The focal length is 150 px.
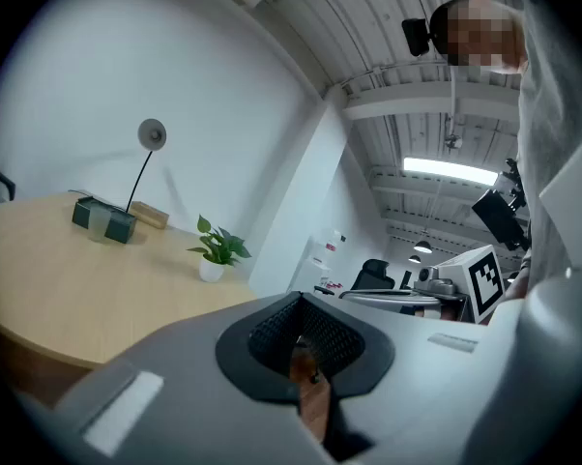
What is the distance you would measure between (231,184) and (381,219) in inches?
171.81

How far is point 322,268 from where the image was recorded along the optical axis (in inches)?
60.70

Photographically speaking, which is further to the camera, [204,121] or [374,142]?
[374,142]

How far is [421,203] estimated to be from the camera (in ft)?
9.591

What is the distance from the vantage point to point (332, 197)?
2.042m

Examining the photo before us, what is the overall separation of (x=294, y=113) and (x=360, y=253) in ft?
10.627

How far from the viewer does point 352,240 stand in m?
2.875

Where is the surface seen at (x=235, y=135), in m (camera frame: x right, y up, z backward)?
(-0.440, 0.749, -0.970)

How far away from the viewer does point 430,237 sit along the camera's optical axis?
12.521 ft

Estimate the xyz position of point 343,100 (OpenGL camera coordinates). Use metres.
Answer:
(0.631, 1.617, -1.327)

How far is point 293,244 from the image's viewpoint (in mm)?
1378

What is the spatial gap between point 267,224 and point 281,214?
0.148 meters

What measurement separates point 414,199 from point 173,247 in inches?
174.71

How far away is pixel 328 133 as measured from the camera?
1314 mm

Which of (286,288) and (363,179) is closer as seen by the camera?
(286,288)

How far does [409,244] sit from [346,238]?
348.8 cm

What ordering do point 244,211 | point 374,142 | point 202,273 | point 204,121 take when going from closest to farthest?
1. point 202,273
2. point 204,121
3. point 244,211
4. point 374,142

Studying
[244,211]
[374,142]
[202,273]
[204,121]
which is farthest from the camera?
[374,142]

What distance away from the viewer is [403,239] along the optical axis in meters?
4.428

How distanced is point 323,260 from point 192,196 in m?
1.415

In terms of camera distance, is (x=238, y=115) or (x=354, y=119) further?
(x=354, y=119)

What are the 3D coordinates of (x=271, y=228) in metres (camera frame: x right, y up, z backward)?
(-0.159, 0.031, -1.159)

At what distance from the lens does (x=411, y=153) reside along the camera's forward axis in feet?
5.709
